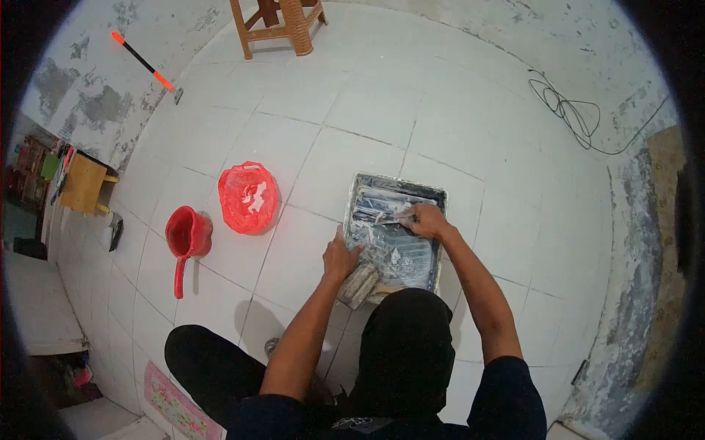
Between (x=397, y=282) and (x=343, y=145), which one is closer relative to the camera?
(x=397, y=282)

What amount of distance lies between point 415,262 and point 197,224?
64.8cm

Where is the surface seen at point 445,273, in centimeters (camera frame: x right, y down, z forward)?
(29.3, 15.8, 62.4)

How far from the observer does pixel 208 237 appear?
2.126 ft

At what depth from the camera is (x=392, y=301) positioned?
288mm

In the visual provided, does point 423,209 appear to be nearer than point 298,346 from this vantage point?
No

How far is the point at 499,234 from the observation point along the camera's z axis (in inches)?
25.44

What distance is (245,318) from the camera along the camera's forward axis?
0.62 metres

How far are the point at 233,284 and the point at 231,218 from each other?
0.721 ft

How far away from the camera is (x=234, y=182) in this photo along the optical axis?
66.8 centimetres

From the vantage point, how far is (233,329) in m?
0.61

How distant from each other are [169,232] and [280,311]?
0.43m

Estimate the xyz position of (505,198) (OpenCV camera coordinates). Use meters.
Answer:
(0.561, -0.078, 0.663)

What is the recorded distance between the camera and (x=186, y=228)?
54.3 cm

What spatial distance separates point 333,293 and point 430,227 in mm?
270

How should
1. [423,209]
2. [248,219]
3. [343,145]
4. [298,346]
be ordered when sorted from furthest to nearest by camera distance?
[343,145], [248,219], [423,209], [298,346]

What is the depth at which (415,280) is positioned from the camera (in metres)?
0.59

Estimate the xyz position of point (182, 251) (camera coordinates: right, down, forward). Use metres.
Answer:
(-0.493, 0.092, 0.538)

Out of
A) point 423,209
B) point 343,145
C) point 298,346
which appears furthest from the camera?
point 343,145

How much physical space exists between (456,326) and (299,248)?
549mm

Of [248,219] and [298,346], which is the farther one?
[248,219]

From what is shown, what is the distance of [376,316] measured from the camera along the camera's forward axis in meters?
0.29

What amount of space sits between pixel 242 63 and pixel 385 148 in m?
0.82
